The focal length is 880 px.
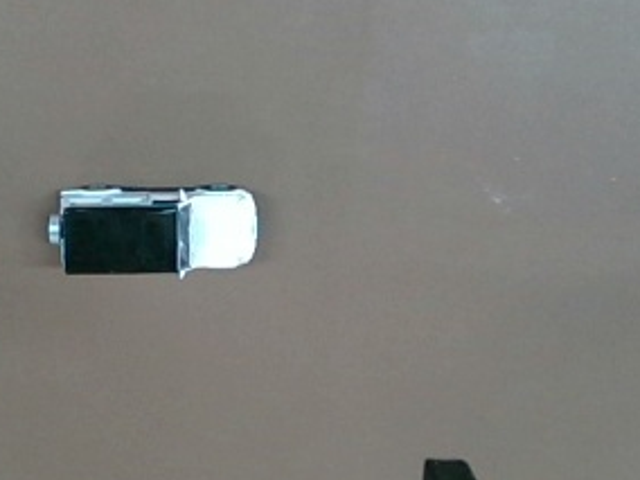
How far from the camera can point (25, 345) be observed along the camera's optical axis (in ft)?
1.92

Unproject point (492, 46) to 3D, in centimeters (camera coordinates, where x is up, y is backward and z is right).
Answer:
(13.0, -58.9, 11.4)

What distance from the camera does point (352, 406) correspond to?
0.64 meters

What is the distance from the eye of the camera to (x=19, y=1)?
0.53m

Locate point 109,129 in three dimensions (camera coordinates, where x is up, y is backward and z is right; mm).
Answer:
(72, -560, -139)

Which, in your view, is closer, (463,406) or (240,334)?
(240,334)

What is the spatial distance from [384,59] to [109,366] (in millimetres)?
279

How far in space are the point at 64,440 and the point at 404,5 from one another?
1.235ft

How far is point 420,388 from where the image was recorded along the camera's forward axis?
64.0 centimetres

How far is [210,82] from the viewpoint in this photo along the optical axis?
1.851ft

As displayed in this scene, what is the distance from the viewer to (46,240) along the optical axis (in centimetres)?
57.1

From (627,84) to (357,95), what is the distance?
0.19 m

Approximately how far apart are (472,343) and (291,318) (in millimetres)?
129

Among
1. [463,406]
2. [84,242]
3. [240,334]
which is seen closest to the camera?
[84,242]

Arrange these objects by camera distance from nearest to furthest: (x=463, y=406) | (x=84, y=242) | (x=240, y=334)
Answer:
(x=84, y=242) < (x=240, y=334) < (x=463, y=406)

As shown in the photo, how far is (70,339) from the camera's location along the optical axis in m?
0.59

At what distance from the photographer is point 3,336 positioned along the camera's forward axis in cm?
58.2

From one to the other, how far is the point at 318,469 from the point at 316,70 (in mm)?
282

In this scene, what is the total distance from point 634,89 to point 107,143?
14.14 inches

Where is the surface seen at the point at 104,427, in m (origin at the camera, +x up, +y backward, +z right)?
(-0.129, -0.609, -0.150)

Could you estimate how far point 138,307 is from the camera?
593 mm

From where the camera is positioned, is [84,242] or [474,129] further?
[474,129]

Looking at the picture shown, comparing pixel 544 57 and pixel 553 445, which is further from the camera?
pixel 553 445
